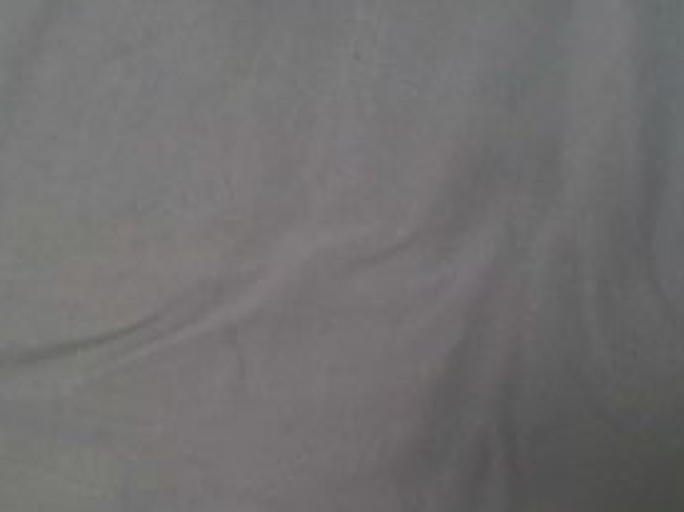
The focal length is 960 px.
Give me the direct distance from the surface at 440,293 to the surface at 343,58. roughly 3.0 inches
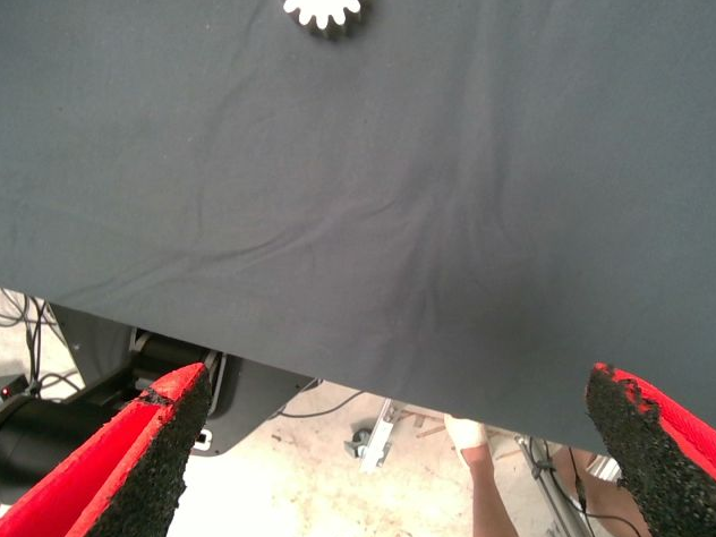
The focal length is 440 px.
Give me the direct distance from the surface at 181,453 to the surface at 257,272. roughly 8.9 inches
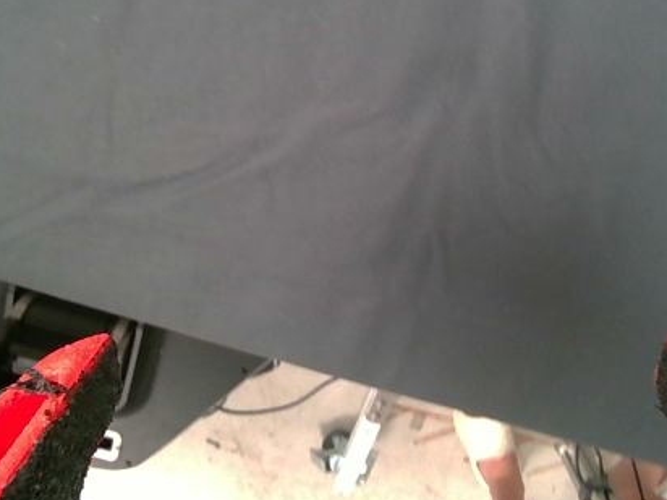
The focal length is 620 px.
Give me the direct distance from the surface at 222,209 to the surface at 290,450. roughly 46.9 inches
